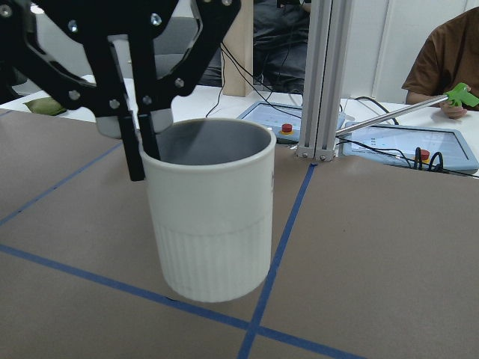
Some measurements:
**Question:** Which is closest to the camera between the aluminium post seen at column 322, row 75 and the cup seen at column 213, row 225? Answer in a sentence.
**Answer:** Between the aluminium post seen at column 322, row 75 and the cup seen at column 213, row 225, the one closer to the camera is the cup.

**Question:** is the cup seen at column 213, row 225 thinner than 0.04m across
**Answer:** No

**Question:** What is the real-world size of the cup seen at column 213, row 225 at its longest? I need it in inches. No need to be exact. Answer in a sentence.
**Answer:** The object referred to as the cup seen at column 213, row 225 is roughly 5in long.

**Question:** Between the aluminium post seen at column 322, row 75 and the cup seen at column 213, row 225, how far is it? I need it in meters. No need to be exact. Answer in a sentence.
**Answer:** The 3D distance between the cup seen at column 213, row 225 and the aluminium post seen at column 322, row 75 comes to 0.44m.

